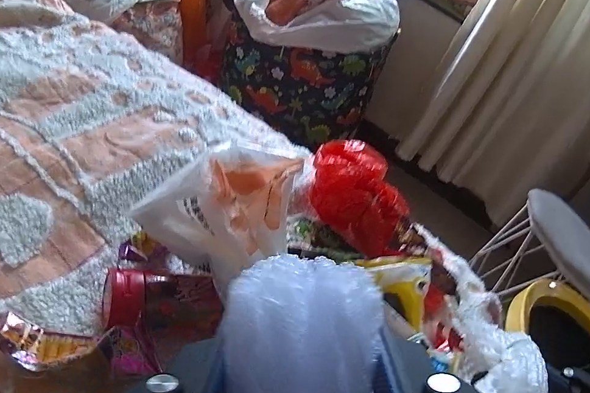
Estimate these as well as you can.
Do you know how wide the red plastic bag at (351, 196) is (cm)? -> 8.4 centimetres
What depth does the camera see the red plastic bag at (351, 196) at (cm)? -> 28.1 centimetres
